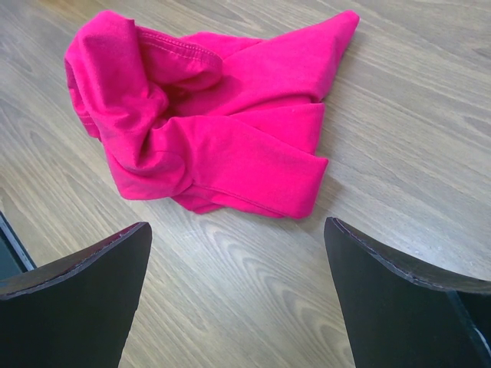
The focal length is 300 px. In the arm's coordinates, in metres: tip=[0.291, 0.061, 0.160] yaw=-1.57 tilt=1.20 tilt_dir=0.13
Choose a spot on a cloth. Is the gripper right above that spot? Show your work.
Cloth: pixel (205, 120)
Where the gripper would land: (292, 251)
Offset right in the image ~ -0.056 m
Offset up in the image ~ 0.107 m
Image right, in the arm's axes = (cos(yaw), sin(yaw)) = (cos(-1.57), sin(-1.57)) = (0.001, -1.000)
Image up, in the arm's axes = (-sin(yaw), cos(yaw)) = (1.000, 0.001)
Move = offset right * image right + offset up * image up = -0.056 * (0.001, -1.000) + 0.107 * (1.000, 0.001) = (0.107, 0.056) m
Target = tip + move = (0.291, 0.061) + (0.107, 0.056) = (0.398, 0.117) m
Length of the move = sqrt(0.107**2 + 0.056**2) = 0.121 m
Lined up (within 0.02 m)? 0.121 >= 0.02, so no
